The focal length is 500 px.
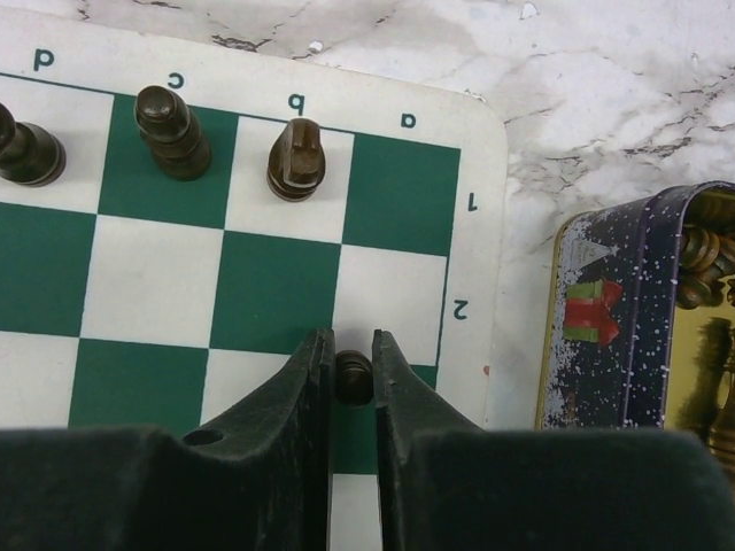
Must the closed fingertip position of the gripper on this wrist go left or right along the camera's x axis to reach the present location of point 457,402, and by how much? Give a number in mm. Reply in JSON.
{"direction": "right", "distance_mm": 34}

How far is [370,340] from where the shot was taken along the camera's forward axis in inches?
6.44

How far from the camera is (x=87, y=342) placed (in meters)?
0.147

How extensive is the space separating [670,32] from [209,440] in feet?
0.722

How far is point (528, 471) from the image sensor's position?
1.25 inches

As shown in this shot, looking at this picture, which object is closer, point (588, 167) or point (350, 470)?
point (350, 470)

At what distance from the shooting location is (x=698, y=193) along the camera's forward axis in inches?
4.99

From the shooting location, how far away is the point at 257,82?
160 mm

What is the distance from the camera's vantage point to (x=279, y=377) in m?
0.105

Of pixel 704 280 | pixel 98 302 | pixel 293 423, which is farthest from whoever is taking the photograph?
pixel 704 280

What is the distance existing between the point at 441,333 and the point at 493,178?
0.057 metres

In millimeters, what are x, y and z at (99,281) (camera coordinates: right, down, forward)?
(-80, 2, 149)

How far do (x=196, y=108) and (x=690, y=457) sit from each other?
15.8 centimetres

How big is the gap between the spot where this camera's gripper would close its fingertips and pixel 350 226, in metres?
0.039

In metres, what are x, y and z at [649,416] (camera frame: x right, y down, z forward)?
(0.072, 0.036, 0.125)

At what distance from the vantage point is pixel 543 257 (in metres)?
0.178

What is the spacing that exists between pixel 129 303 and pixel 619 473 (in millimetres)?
147

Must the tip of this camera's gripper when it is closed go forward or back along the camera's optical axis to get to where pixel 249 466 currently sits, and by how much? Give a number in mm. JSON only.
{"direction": "back", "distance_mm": 101}

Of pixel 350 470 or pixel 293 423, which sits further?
pixel 350 470

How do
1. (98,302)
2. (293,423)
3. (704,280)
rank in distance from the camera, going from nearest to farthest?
(293,423), (98,302), (704,280)

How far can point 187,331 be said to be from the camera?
0.153 meters

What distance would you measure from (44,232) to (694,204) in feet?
0.645

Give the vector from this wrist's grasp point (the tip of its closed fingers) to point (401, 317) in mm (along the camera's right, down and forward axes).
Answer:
(15, -6, 17)

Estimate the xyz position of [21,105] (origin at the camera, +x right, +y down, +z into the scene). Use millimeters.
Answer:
(-102, -50, 146)

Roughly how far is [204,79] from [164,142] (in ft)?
0.135

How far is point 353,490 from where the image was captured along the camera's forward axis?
6.32 inches

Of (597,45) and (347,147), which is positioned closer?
(347,147)
